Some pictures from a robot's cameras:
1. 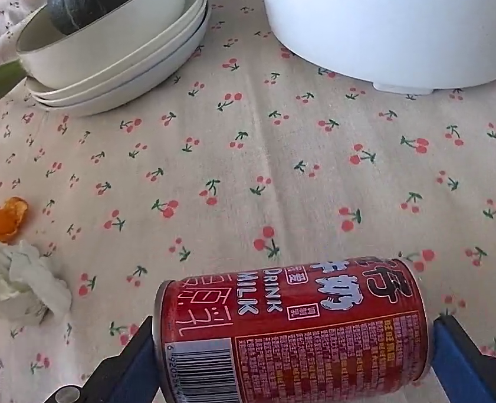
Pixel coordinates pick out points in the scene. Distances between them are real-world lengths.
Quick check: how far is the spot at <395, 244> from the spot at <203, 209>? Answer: roughly 0.105m
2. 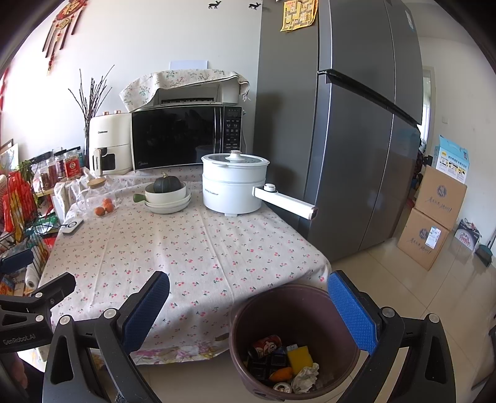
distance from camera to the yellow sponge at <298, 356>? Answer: roughly 0.412m
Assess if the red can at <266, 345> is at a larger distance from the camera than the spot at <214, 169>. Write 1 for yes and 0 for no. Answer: 0
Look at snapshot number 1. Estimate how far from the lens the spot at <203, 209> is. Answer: roughly 0.203m
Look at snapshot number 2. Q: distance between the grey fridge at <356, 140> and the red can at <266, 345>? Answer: roughly 0.716m
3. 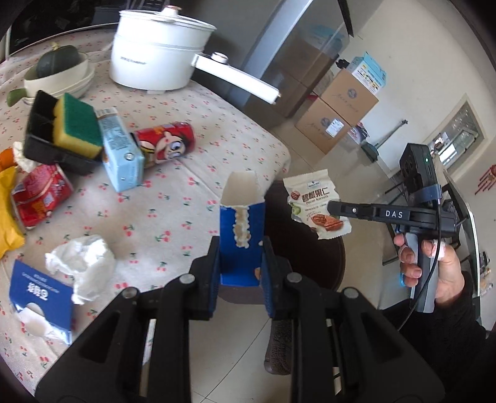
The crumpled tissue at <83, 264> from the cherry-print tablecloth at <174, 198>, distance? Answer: roughly 0.137m
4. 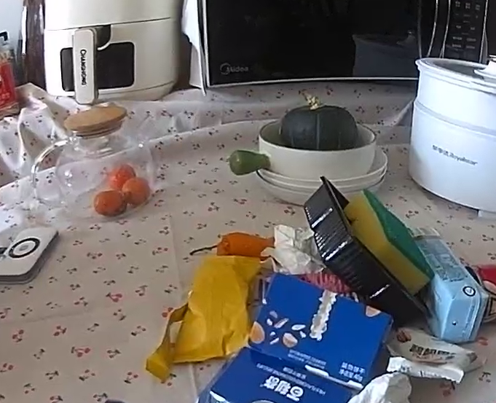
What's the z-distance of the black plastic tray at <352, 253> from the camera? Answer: roughly 0.317m
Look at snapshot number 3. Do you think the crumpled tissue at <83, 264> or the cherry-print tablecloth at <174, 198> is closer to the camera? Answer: the crumpled tissue
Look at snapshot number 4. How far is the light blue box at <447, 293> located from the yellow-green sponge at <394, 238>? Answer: roughly 0.060m
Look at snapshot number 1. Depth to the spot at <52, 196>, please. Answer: roughly 0.245m
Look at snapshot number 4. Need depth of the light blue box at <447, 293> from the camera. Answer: roughly 0.317m
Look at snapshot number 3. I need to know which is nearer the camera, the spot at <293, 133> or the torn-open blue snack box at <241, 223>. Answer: the torn-open blue snack box at <241, 223>
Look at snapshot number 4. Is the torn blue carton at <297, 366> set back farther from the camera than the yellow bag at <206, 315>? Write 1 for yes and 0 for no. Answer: 0
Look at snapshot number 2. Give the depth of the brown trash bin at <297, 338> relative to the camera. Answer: roughly 0.476m
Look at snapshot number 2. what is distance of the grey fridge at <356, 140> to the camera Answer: roughly 0.562m
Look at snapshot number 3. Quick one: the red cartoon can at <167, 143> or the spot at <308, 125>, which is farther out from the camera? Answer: the spot at <308, 125>
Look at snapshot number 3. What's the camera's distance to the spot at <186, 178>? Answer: roughly 0.255m
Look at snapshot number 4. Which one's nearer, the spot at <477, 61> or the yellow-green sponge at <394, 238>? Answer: the yellow-green sponge at <394, 238>
